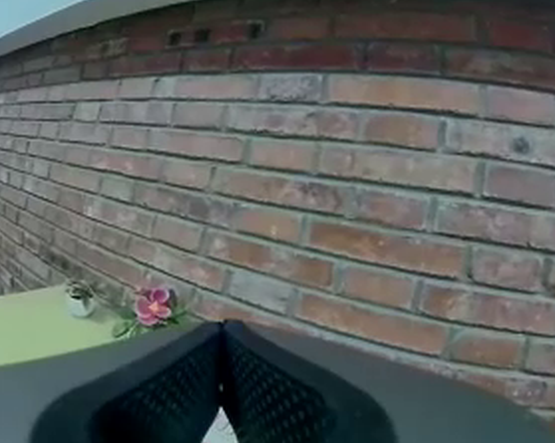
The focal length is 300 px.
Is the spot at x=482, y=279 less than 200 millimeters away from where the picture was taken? no
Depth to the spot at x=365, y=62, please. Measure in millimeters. roughly 433 millimeters
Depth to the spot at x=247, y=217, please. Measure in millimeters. roughly 505 millimeters
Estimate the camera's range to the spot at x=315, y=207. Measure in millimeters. roughly 470 millimeters
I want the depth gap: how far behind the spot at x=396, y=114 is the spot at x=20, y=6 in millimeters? roughly 124 millimeters
